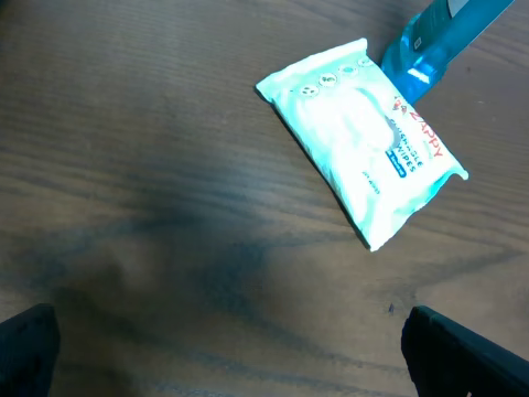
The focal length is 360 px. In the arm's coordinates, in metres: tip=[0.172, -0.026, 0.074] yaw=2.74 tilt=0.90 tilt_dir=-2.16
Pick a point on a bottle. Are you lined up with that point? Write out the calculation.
Bottle: at (447, 27)
Going straight down, the gripper lands at: (184, 341)
Offset right in the picture ≈ 0.142 m
Offset up in the picture ≈ 0.177 m
Picture right, in the arm's axes = (cos(yaw), sin(yaw)) = (cos(2.74), sin(2.74)) = (-0.920, 0.391)
Picture up, in the arm's axes = (-sin(yaw), cos(yaw)) = (-0.391, -0.920)
Move = offset right × picture right + offset up × picture up = 0.142 × (-0.920, 0.391) + 0.177 × (-0.391, -0.920) = (-0.200, -0.107) m
Target = tip + move = (0.172, -0.026) + (-0.200, -0.107) = (-0.028, -0.133) m
Length of the move = √((-0.200)² + (-0.107)²) = 0.227 m
Lined up (within 0.02 m)? 0.227 ≥ 0.02, so no
